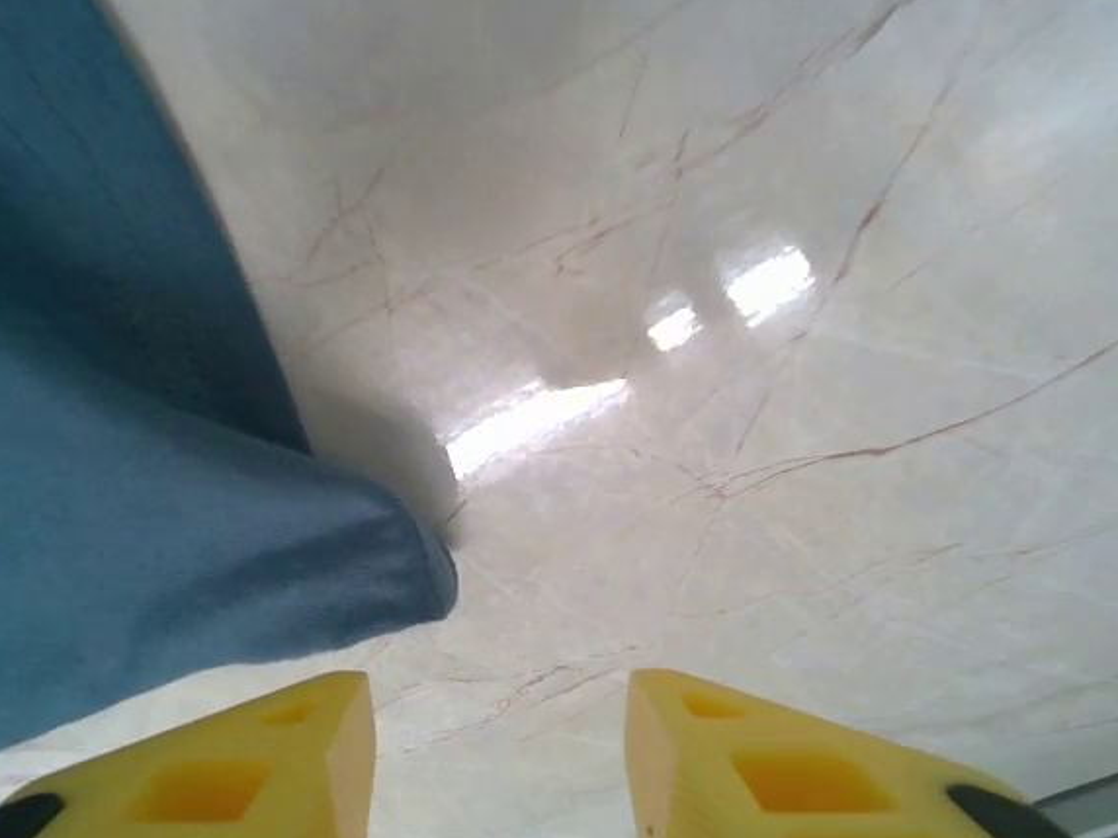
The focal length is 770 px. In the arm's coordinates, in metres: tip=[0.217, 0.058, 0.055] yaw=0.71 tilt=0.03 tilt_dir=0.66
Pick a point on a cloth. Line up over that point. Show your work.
Cloth: at (106, 516)
Going straight down, the gripper lands at: (487, 501)
Offset right in the image: about -0.065 m
Offset up in the image: about 0.001 m
Image right, in the arm's axes = (cos(yaw), sin(yaw)) = (cos(0.71), sin(0.71)) = (0.758, 0.652)
Image up, in the arm's axes = (-sin(yaw), cos(yaw)) = (-0.652, 0.758)
Move = offset right * image right + offset up * image up = -0.065 * (0.758, 0.652) + 0.001 * (-0.652, 0.758) = (-0.050, -0.042) m
New position = tip + move = (0.217, 0.058) + (-0.050, -0.042) = (0.167, 0.016) m
Length of the move = sqrt((-0.050)^2 + (-0.042)^2) = 0.065 m
Lined up already (within 0.02 m)? 0.065 >= 0.02, so no
